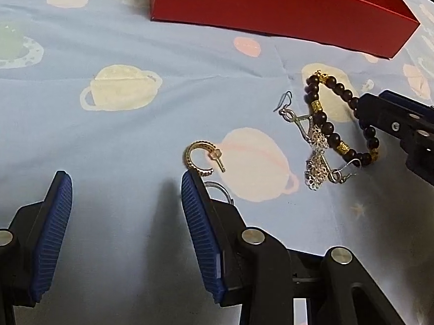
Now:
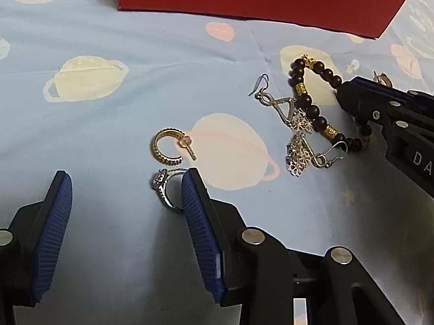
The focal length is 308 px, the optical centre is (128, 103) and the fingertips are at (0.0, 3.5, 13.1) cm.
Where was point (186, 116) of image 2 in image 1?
[217, 130]
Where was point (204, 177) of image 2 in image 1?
[231, 189]
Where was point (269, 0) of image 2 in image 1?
[292, 17]
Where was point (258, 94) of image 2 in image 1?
[282, 110]
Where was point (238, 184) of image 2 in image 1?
[261, 196]
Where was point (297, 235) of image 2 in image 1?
[311, 244]
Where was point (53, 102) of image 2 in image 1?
[89, 110]
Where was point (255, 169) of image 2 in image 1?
[277, 183]
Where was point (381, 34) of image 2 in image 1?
[395, 54]
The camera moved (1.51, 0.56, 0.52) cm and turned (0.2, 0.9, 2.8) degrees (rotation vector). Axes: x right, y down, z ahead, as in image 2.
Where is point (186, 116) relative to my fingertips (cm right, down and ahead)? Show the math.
Same point in image 1: (217, 130)
Lens distortion: too large to triangulate
Estimated depth ≈ 15.0 cm
Right of the camera = (x − centre x) × depth / focal length = (186 − 128) × 15.0 / 308 = 2.8 cm
Down from the camera = (y − centre y) × depth / focal length = (116 − 103) × 15.0 / 308 = 0.6 cm
From the fingertips = (right, down, depth) − fingertips = (2.8, 0.6, 15.0) − (0.0, 3.5, 13.1) = (2.8, -2.9, 1.9) cm
Is that point where the fingertips would close? no
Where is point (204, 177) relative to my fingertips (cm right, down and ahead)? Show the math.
Same point in image 1: (231, 189)
Lens distortion: too large to triangulate
Estimated depth ≈ 13.2 cm
Right of the camera ≈ 3.4 cm
Down from the camera ≈ 3.3 cm
From the fingertips = (right, down, depth) − fingertips = (3.4, 3.3, 13.2) − (0.0, 3.5, 13.1) = (3.4, -0.2, 0.1) cm
Is that point where the fingertips would close? maybe
